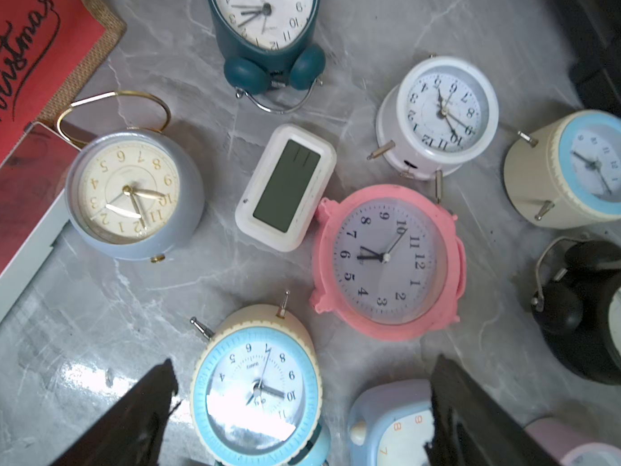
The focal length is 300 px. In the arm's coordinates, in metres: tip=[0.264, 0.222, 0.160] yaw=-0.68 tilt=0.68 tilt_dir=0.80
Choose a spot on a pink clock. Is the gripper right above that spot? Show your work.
Pink clock: pixel (389, 252)
Where the gripper would land: (286, 329)
Offset right in the image ≈ 0.078 m
Offset up in the image ≈ 0.048 m
Image right, in the arm's axes = (cos(yaw), sin(yaw)) = (cos(-0.68), sin(-0.68)) = (0.778, -0.629)
Image up, in the arm's axes = (-sin(yaw), cos(yaw)) = (0.629, 0.778)
Move = offset right * image right + offset up * image up = 0.078 * (0.778, -0.629) + 0.048 * (0.629, 0.778) = (0.091, -0.012) m
Goal = tip + move = (0.264, 0.222) + (0.091, -0.012) = (0.355, 0.210) m
Distance to move = sqrt(0.091^2 + (-0.012)^2) = 0.092 m
Lined up (within 0.02 m)? 0.092 >= 0.02, so no
